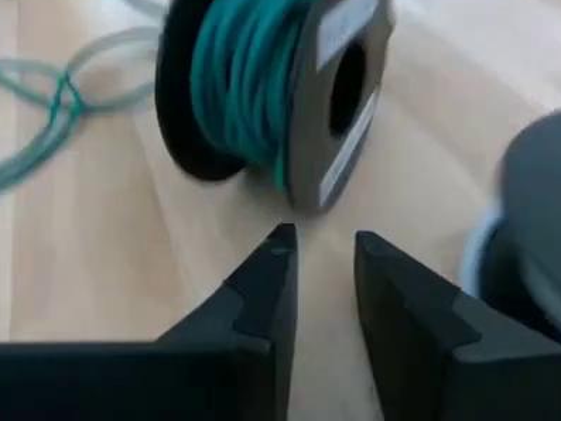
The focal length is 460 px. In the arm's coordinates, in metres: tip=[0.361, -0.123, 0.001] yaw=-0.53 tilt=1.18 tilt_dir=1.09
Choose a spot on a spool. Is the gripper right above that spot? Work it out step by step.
Spool: pixel (270, 54)
Spot straight below the gripper: (330, 273)
Gap right in the picture ≈ -0.010 m
Gap up in the picture ≈ 0.027 m
Picture right, in the arm's axes = (cos(yaw), sin(yaw)) = (cos(-0.53), sin(-0.53)) = (0.863, -0.506)
Picture up, in the arm's axes = (-sin(yaw), cos(yaw)) = (0.506, 0.863)
Move = gap right × picture right + gap up × picture up = -0.010 × (0.863, -0.506) + 0.027 × (0.506, 0.863) = (0.005, 0.028) m
New position = tip + move = (0.361, -0.123) + (0.005, 0.028) = (0.366, -0.095) m
Distance to move = √(0.005² + 0.028²) = 0.028 m
Lined up (within 0.02 m)? 0.028 ≥ 0.02, so no
